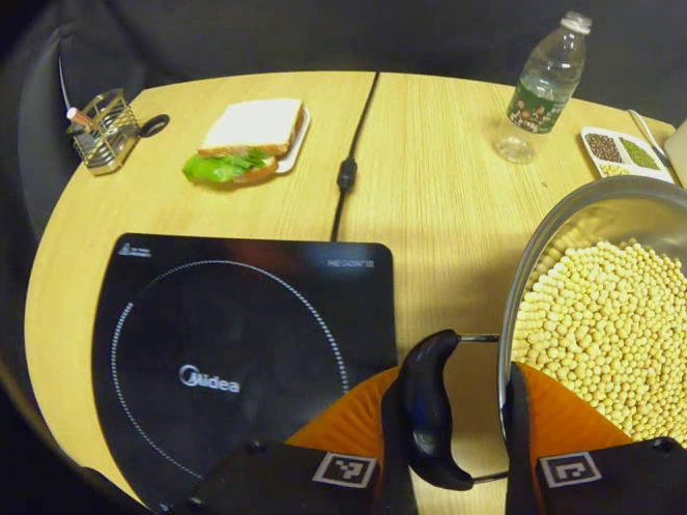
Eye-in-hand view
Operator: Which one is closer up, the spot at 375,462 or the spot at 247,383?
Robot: the spot at 375,462
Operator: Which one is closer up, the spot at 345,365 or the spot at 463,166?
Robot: the spot at 345,365
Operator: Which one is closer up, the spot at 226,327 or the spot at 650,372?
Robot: the spot at 650,372
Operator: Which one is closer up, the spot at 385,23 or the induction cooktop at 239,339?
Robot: the induction cooktop at 239,339
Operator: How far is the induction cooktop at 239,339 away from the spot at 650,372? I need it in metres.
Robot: 0.291 metres
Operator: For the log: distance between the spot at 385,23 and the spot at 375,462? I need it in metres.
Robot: 0.538 metres
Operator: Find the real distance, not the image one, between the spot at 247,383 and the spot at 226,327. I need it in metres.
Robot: 0.049 metres
